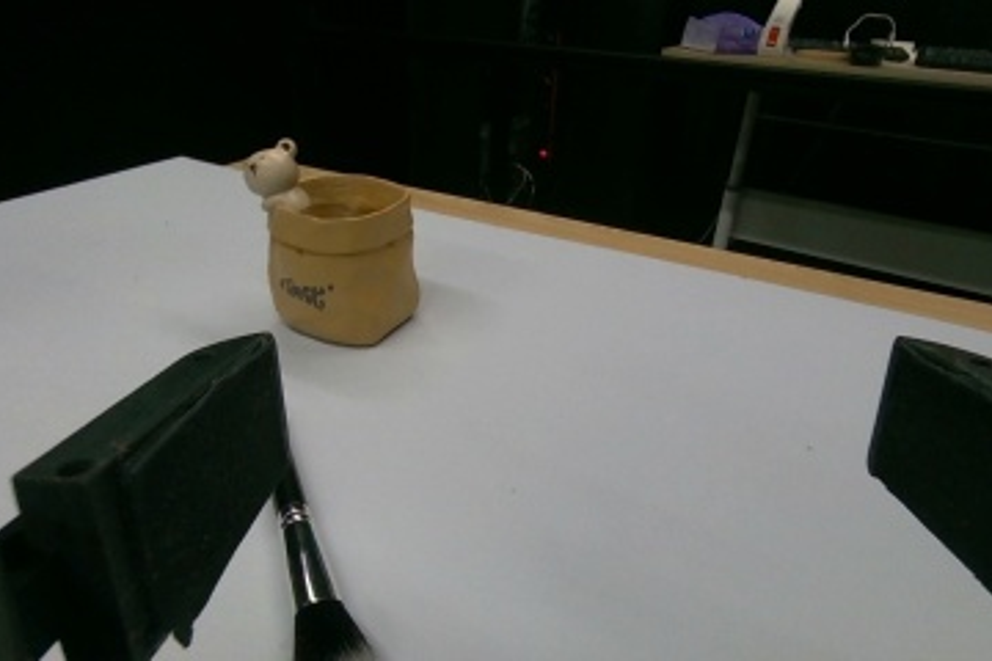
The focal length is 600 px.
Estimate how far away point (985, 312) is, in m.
0.431
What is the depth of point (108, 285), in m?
0.392
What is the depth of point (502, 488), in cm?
24.6
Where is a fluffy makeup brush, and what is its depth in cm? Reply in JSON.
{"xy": [318, 621], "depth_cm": 17.8}
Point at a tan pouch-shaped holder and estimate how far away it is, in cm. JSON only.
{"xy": [343, 282], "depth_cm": 31.2}
